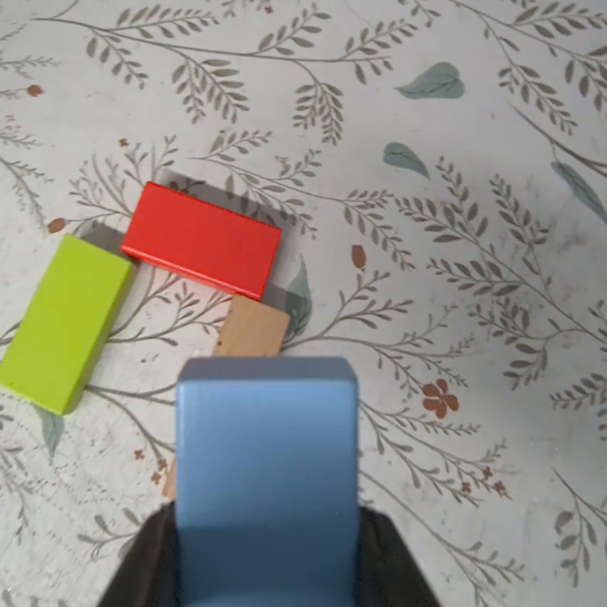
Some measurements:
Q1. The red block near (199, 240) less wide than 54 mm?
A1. yes

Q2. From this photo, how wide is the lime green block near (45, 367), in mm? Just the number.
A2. 32

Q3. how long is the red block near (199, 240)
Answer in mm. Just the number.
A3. 59

